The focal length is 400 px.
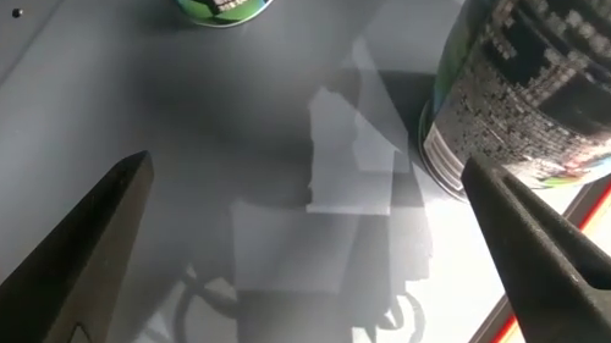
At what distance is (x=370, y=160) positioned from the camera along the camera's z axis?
0.609 feet

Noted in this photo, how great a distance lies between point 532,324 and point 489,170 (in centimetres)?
4.1

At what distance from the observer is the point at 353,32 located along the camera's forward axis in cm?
19.7

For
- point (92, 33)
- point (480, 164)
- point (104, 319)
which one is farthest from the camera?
point (92, 33)

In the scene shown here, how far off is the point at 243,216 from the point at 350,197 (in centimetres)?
5.1

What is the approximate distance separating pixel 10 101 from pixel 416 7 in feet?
0.757

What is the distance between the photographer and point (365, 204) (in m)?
0.182

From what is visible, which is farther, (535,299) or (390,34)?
(390,34)

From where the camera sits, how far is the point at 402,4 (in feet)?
0.640

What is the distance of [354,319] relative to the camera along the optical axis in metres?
0.173

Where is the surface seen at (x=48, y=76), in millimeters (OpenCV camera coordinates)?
(-149, -55, 221)

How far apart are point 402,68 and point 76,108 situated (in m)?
0.175

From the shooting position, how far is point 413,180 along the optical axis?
0.595 ft

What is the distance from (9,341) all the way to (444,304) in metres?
0.155

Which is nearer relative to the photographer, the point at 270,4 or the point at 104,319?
the point at 104,319

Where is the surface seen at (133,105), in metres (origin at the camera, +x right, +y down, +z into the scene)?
(-0.092, -0.035, 0.208)

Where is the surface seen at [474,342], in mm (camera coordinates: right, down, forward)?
(69, 71, 166)

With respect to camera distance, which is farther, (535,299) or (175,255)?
(175,255)

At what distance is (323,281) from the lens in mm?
178

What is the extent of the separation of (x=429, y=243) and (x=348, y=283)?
3.9 cm

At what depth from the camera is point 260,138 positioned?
0.194m

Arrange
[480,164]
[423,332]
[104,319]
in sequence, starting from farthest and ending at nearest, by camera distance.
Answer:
[423,332]
[480,164]
[104,319]

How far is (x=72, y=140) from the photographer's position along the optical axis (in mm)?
211
